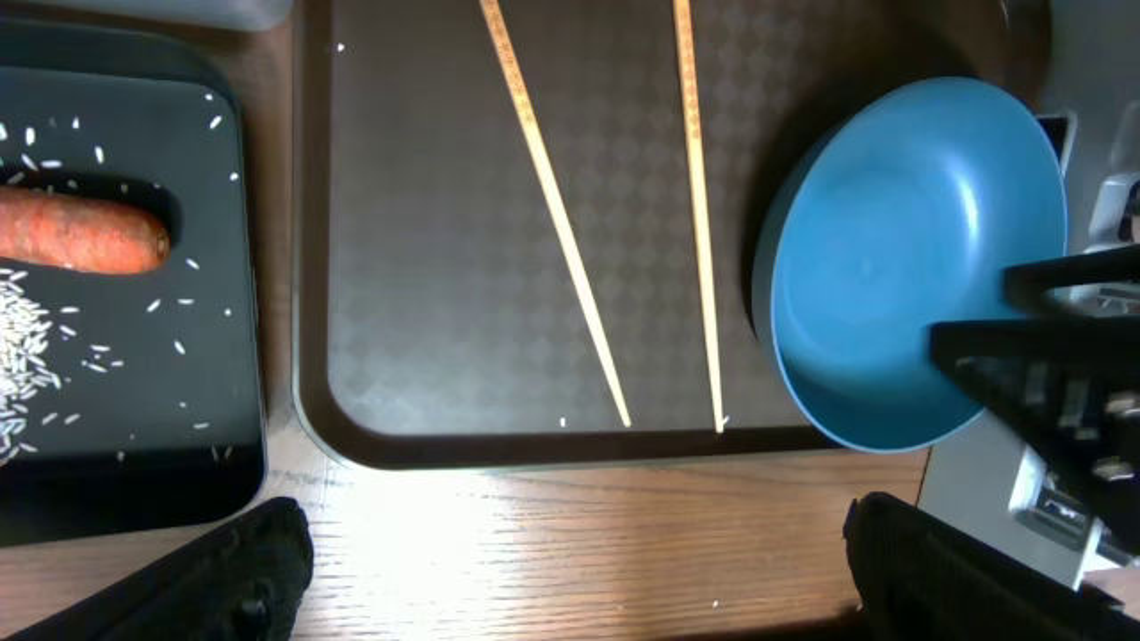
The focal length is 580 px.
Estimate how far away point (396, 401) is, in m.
0.285
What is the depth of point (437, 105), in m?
0.260
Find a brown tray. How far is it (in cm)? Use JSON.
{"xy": [449, 367], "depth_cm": 28.9}
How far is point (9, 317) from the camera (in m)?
0.231
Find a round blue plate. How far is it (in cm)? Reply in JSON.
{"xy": [928, 193], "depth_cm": 34.9}
